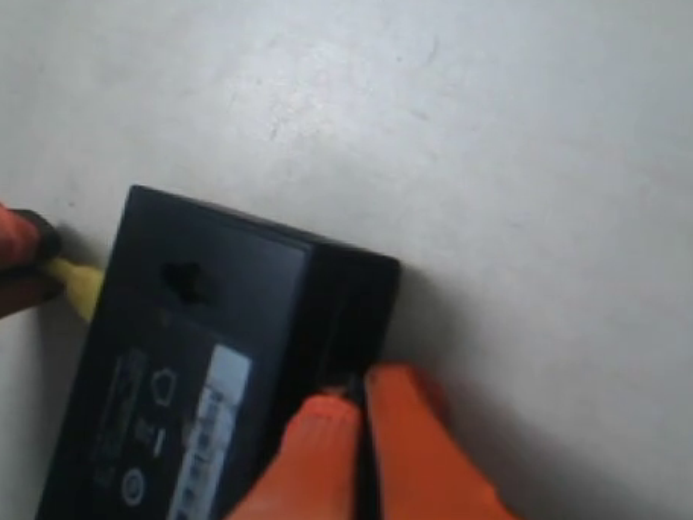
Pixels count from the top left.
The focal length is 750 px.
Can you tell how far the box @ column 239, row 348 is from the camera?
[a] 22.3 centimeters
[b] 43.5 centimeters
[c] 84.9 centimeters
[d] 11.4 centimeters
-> [d] 11.4 centimeters
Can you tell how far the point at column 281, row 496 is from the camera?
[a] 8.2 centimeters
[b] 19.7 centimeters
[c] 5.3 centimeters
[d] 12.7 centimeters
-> [a] 8.2 centimeters
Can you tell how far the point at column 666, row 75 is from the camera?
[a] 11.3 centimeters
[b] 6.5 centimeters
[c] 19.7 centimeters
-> [a] 11.3 centimeters
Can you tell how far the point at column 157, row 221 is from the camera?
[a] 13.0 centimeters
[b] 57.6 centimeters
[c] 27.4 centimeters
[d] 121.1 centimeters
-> [a] 13.0 centimeters
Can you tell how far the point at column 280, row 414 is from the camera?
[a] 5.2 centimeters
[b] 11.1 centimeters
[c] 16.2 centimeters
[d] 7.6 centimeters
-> [b] 11.1 centimeters
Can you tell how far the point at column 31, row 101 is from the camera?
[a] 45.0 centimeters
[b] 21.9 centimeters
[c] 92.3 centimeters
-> [b] 21.9 centimeters
